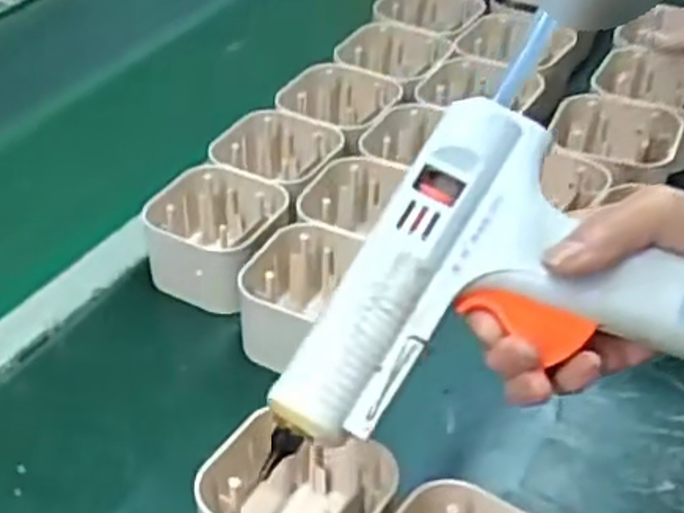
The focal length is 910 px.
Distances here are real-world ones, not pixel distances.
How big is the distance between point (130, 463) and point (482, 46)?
48.5 cm

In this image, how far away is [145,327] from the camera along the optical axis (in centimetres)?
62.6

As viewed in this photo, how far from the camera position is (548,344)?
40.8 centimetres

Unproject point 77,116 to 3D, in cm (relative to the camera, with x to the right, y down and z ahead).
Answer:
(-26.7, -14.1, 90.0)

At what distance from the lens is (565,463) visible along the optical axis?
1.787 feet

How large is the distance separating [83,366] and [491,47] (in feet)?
1.495

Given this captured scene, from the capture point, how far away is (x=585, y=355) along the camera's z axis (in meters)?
0.407

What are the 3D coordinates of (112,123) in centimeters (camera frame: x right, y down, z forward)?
(-24.2, -14.0, 94.3)

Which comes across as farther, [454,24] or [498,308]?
[454,24]

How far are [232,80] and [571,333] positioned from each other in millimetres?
705

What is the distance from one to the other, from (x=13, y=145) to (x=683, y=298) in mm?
656

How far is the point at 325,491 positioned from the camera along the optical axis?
1.696ft

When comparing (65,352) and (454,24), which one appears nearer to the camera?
(65,352)

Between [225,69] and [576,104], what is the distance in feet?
1.405

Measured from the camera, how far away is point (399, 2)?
0.860m

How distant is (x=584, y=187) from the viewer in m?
0.676

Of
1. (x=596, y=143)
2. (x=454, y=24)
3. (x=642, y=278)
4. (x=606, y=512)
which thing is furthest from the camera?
(x=454, y=24)

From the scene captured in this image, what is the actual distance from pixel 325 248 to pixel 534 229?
0.731ft

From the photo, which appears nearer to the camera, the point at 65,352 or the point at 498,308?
the point at 498,308

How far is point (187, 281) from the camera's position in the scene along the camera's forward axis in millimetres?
620

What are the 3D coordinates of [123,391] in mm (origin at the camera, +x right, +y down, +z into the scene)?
(-145, 89, 582)

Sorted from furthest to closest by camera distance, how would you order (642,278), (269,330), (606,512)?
(269,330) > (606,512) > (642,278)

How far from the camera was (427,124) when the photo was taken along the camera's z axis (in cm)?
74.4
